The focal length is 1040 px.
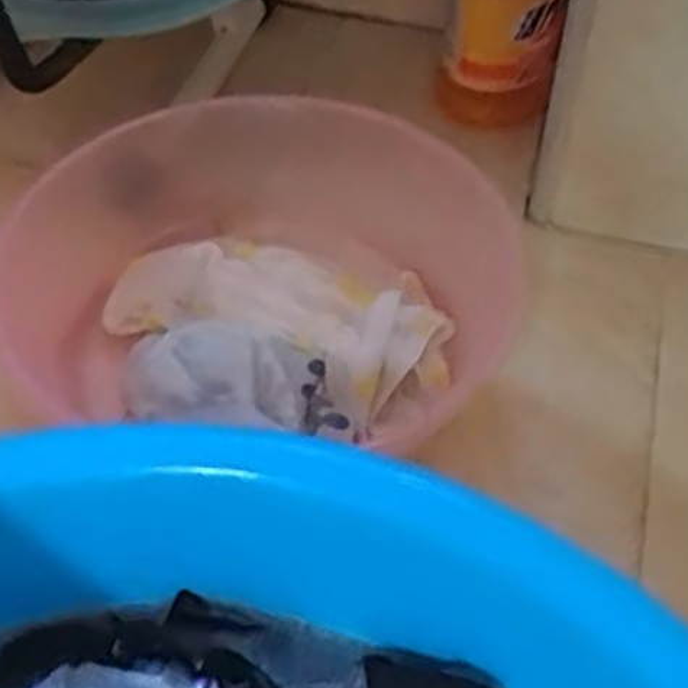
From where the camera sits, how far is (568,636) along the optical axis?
14.85 inches

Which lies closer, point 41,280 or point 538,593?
point 538,593

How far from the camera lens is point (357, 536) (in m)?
0.407

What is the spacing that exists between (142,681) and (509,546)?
15.4cm

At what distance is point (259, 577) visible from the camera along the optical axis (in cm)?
43.1

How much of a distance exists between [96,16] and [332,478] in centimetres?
39.1

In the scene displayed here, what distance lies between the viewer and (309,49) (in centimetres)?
95.6

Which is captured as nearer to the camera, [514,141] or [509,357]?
[509,357]

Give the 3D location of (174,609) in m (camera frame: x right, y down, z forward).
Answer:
(-0.070, 0.108, 0.440)

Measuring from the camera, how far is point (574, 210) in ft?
2.406

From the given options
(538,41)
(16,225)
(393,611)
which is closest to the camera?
(393,611)

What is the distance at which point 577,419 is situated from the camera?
628mm

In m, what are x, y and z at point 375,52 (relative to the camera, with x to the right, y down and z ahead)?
(0.029, -0.266, 0.930)

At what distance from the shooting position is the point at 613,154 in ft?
2.252

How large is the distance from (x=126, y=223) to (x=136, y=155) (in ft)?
0.166

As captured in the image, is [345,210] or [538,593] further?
[345,210]

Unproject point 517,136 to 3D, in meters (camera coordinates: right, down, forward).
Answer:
(0.141, -0.168, 0.829)

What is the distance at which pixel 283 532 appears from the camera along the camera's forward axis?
1.367ft

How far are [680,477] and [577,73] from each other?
25.5cm

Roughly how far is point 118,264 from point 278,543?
0.992 ft

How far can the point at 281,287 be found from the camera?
63.9 cm

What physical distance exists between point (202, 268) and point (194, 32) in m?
0.305

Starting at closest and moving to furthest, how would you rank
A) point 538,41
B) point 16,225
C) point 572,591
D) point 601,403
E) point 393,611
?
point 572,591, point 393,611, point 601,403, point 16,225, point 538,41
